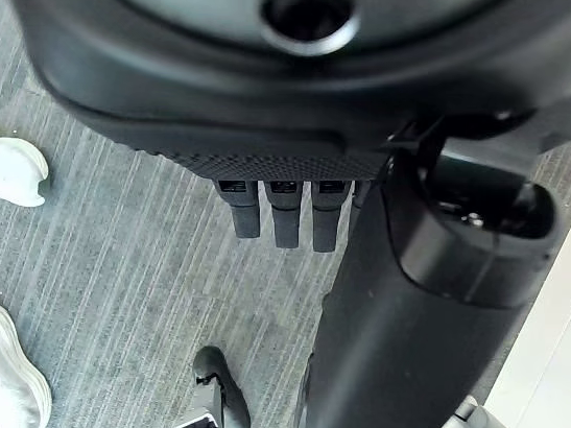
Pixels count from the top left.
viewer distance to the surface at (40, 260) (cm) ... 62.4
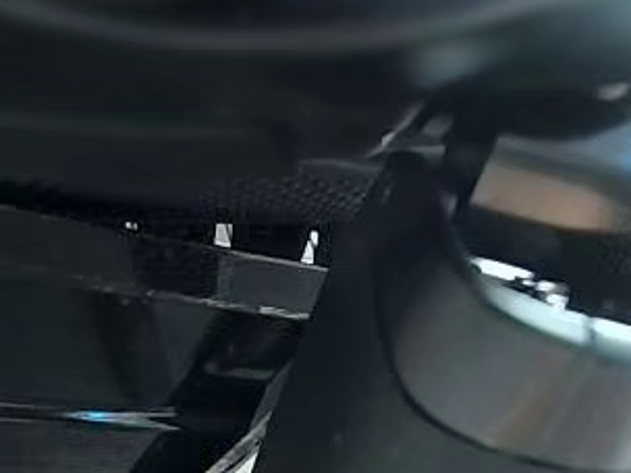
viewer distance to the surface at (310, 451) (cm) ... 6.6
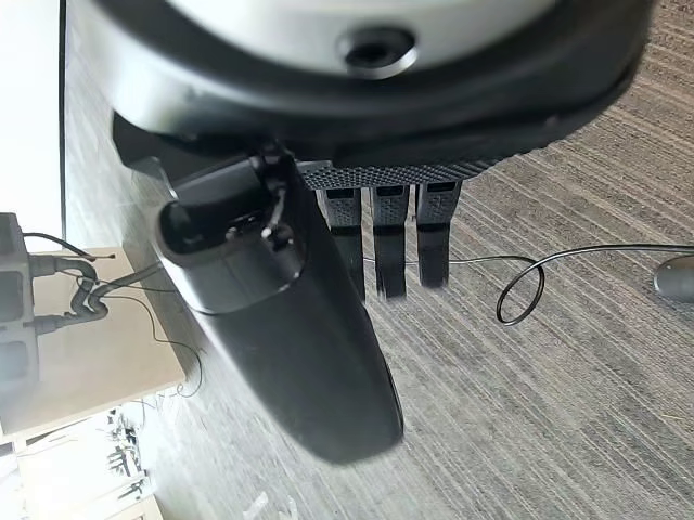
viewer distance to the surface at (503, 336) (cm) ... 60.7
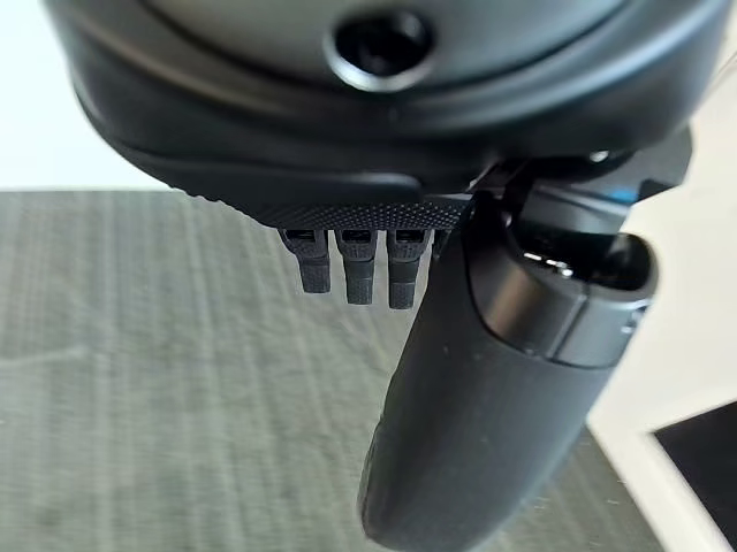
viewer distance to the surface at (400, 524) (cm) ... 8.2
